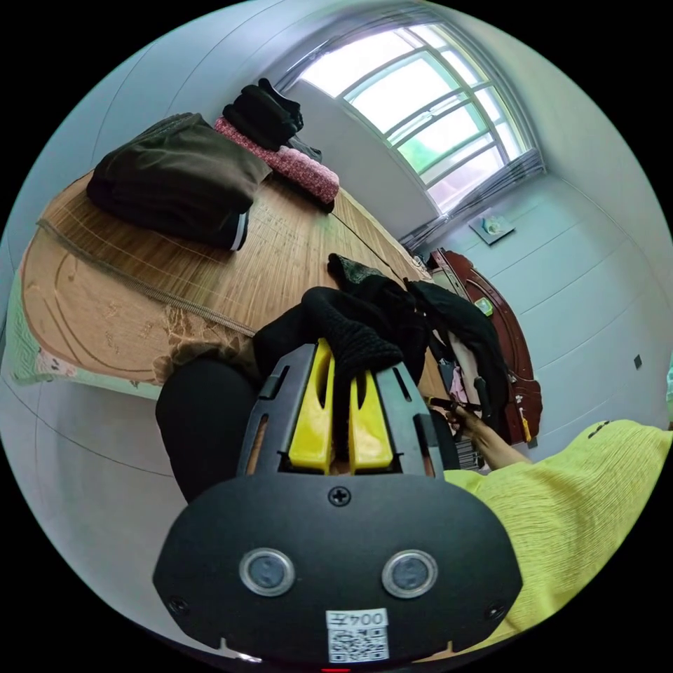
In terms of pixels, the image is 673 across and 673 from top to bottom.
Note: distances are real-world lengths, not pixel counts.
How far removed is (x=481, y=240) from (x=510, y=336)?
56.89 inches

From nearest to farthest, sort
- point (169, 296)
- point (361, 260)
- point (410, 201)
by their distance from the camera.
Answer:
point (169, 296) < point (361, 260) < point (410, 201)

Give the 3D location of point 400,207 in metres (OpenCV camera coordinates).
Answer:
(0.839, -1.815, 2.215)

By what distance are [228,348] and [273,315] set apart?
0.098m

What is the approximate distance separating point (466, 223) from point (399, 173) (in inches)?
49.57

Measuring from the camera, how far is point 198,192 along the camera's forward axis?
18.5cm

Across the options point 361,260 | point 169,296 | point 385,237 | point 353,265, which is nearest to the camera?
point 169,296

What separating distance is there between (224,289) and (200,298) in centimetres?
4.5

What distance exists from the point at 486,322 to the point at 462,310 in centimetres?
19.4

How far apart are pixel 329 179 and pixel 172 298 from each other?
769mm

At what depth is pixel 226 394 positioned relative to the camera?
21.6 cm

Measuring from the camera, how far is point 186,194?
7.03 inches

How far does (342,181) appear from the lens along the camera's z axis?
1.875m

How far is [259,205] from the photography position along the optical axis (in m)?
0.447

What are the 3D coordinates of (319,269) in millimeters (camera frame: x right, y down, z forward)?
(-50, -198, 507)

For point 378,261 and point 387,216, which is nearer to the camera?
point 378,261

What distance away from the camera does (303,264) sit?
1.534 feet

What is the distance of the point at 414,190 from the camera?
1.986 m

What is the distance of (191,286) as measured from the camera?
0.761 feet

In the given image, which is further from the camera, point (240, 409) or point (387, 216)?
point (387, 216)

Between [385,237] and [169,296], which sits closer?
[169,296]

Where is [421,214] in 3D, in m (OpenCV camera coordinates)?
(1.179, -1.811, 2.303)

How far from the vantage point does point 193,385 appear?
198 mm
